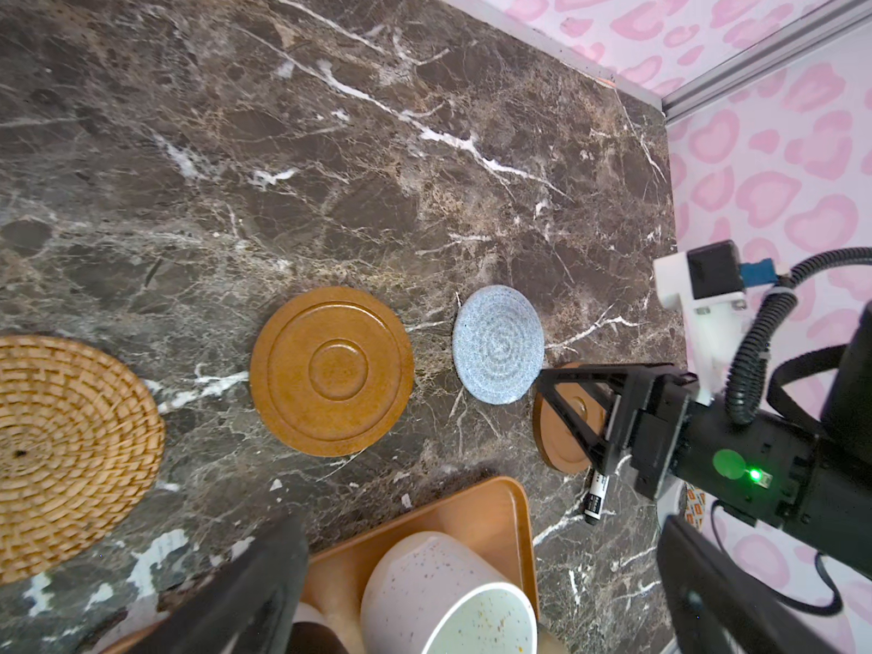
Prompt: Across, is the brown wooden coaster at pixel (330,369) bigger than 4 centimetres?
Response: yes

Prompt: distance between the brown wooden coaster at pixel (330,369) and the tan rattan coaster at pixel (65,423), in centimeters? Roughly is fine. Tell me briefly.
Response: About 13 centimetres apart.

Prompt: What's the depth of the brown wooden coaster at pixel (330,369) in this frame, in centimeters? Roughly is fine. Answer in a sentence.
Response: It's about 25 centimetres away.

